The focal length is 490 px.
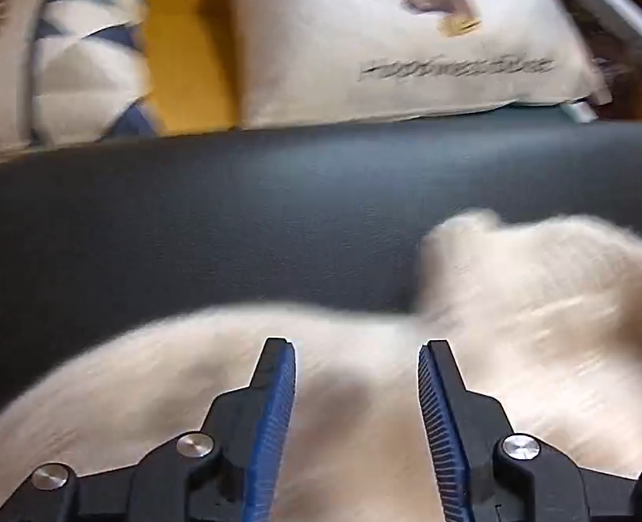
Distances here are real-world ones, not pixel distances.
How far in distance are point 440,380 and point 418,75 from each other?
0.487 m

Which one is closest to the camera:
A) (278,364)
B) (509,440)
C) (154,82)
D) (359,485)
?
(509,440)

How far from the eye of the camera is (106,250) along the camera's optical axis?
0.208 m

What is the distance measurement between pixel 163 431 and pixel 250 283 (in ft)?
0.287

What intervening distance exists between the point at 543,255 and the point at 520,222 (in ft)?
0.201

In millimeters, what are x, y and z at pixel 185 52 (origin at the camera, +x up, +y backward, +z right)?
(266, -575, -180)

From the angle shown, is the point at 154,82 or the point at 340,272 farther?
the point at 154,82

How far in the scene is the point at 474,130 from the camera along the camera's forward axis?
29.3 cm

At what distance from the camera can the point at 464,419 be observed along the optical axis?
0.292ft

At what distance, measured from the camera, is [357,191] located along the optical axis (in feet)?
0.810

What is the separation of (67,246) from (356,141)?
0.162 m

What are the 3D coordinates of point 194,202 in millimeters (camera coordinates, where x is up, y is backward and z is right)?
(27, -228, -61)

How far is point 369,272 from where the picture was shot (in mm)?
223

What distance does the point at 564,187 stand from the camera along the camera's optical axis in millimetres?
279

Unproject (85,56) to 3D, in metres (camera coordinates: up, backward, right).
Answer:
(0.196, -0.413, -0.237)

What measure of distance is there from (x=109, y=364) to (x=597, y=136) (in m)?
0.350

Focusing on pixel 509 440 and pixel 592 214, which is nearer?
pixel 509 440

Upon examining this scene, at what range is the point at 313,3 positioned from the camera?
493 mm

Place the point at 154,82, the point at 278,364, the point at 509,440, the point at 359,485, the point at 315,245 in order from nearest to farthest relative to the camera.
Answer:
the point at 509,440, the point at 278,364, the point at 359,485, the point at 315,245, the point at 154,82

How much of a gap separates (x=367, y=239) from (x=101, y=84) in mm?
336

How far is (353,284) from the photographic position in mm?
218

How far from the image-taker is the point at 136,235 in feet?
0.702

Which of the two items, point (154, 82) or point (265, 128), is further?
point (154, 82)
